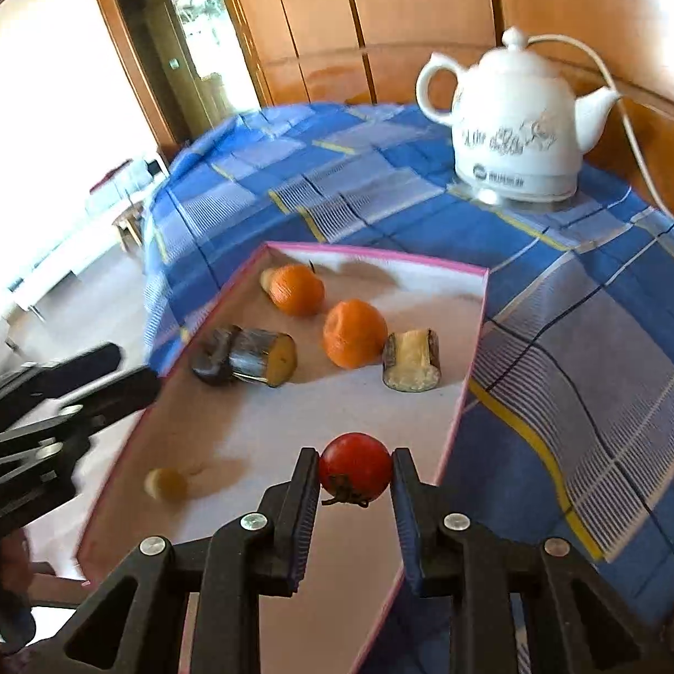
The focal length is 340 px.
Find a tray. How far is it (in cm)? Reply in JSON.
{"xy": [238, 439], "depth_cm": 20.4}
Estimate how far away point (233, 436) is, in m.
0.206
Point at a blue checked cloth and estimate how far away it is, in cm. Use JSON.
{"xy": [618, 354], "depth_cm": 18.5}
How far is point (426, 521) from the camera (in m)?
0.080
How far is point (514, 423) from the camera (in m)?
0.165
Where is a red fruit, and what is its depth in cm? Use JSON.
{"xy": [354, 463], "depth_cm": 10.8}
